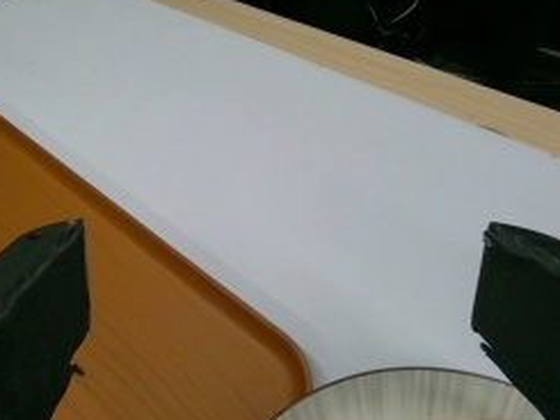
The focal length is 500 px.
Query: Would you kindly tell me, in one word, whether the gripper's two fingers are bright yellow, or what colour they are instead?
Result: Black
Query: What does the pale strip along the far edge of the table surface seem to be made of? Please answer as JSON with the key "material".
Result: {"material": "wood"}
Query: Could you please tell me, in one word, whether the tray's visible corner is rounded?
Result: Yes
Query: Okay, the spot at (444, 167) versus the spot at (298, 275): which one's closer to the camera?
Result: spot at (298, 275)
